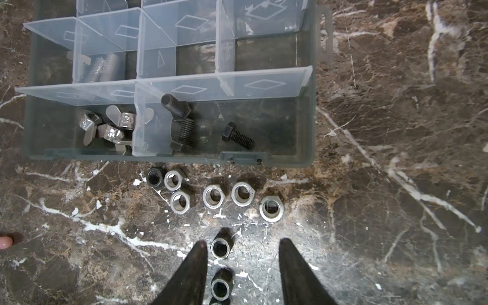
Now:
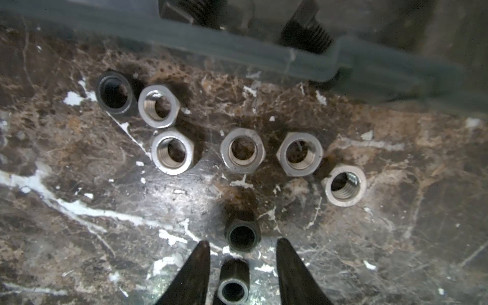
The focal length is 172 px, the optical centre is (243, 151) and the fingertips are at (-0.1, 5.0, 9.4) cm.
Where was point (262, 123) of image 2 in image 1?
[225, 179]
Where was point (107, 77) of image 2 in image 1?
[151, 171]
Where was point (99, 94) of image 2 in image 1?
[147, 178]
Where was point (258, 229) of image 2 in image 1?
[231, 244]
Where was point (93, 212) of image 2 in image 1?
[143, 243]
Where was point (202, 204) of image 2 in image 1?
[199, 231]
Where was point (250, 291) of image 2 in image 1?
[234, 293]
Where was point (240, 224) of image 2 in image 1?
[217, 240]
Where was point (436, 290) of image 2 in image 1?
[373, 285]
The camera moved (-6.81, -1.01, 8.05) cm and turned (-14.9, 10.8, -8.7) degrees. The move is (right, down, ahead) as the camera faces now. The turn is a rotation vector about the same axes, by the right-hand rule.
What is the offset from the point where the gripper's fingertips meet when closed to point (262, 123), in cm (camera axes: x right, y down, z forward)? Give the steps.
Match in image 1: (225, 179)
Lens distortion: small
With the camera's turn undone = (225, 179) rotated by (14.9, -10.8, 8.7) degrees = (191, 129)
Disparity in x = 191 - 262 = -71 px
Pixels from centre = 191 - 243 = -52 px
Depth = (focal length * move right - pixels from centre * move ahead) / disparity = (172 * (-6.81) - (-52) * 8.05) / (-71) = (-1171.32 - (-418.6)) / (-71) = -752.72 / (-71) = 10.6 cm
Right of the camera = (x - centre x) * depth / focal length = (262 - 243) * 10.6 / 172 = 1.2 cm
Down from the camera = (y - centre y) * depth / focal length = (123 - 151) * 10.6 / 172 = -1.7 cm
Offset = (right, down, depth) - fingertips = (1.2, -1.7, 10.6) - (-0.1, 5.0, 9.4) = (1.3, -6.7, 1.2) cm
Is that point where the fingertips would close? no
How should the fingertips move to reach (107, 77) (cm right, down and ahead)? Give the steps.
Match in image 1: (151, 171)
Lens distortion: small, but non-square pixels can throw off triangulation
Depth ~ 8.9 cm
Right of the camera ~ -7.1 cm
Down from the camera ~ -3.6 cm
Offset = (right, down, depth) - fingertips = (-7.1, -3.6, 8.9) - (-0.1, 5.0, 9.4) = (-7.0, -8.6, -0.5) cm
Is that point where the fingertips would close? no
